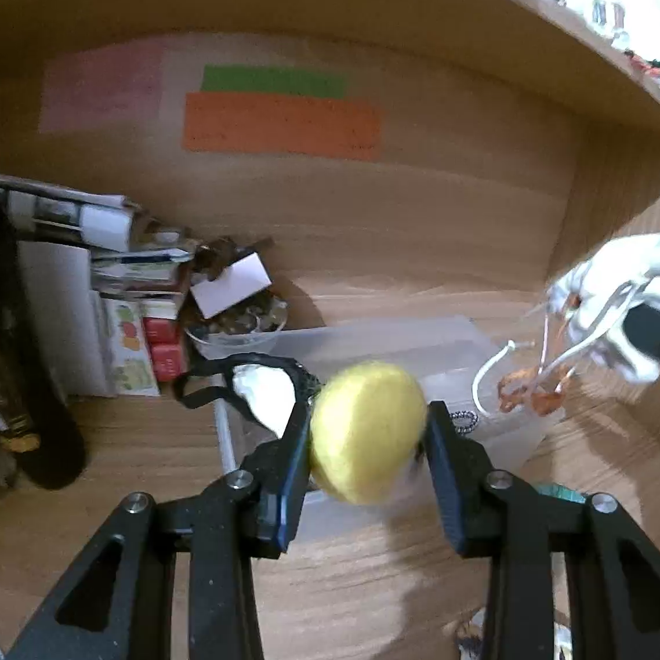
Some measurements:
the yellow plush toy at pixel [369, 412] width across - 3cm
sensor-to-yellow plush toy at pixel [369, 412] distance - 9cm
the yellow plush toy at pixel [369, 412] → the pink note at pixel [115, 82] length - 37cm
